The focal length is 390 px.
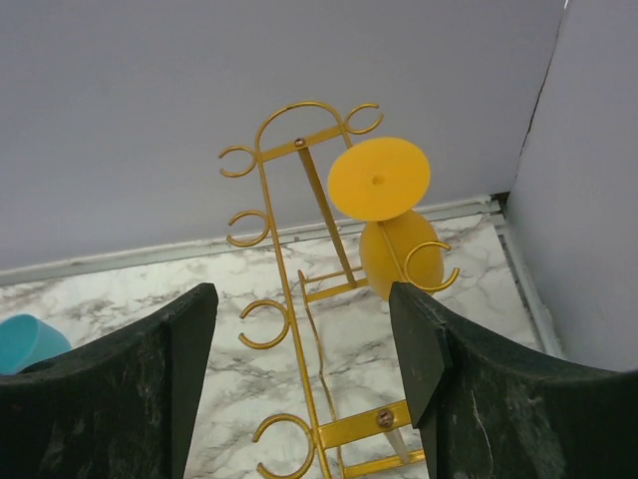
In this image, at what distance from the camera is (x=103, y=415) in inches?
2.71

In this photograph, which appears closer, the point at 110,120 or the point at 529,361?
the point at 529,361

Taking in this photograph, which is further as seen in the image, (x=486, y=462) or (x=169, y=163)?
(x=169, y=163)

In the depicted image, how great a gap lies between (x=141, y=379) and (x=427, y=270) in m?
0.317

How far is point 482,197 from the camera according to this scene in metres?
0.678

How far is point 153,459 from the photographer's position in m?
0.090

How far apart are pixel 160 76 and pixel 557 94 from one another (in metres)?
0.479

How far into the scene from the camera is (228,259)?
698 mm

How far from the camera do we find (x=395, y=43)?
1.461 feet

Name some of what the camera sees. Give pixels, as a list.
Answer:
- hanging glass (381, 180)
- rack (299, 299)

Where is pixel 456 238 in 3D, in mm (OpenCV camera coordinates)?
(220, -5, 639)

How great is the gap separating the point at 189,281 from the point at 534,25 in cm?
61.9

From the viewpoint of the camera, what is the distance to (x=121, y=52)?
43.4 cm

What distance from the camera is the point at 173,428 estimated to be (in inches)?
4.04

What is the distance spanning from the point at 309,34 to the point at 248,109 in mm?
125

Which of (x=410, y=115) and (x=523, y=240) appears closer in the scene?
(x=410, y=115)

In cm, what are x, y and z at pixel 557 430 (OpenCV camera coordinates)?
(3.3, 2.6, 5.3)

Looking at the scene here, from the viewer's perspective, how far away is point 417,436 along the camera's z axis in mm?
490
